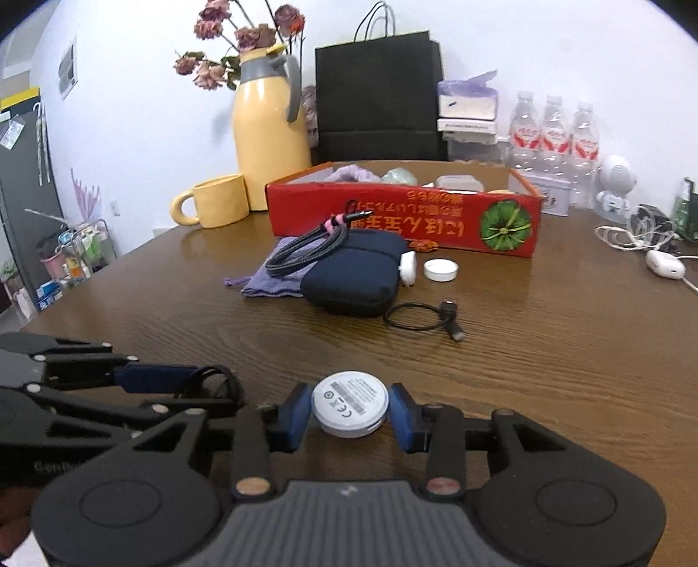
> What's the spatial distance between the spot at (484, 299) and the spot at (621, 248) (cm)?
28.3cm
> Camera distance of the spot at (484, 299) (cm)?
25.6cm
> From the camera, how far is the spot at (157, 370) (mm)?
160mm
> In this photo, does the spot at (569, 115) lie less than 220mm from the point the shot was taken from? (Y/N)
N
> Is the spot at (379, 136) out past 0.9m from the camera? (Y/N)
N
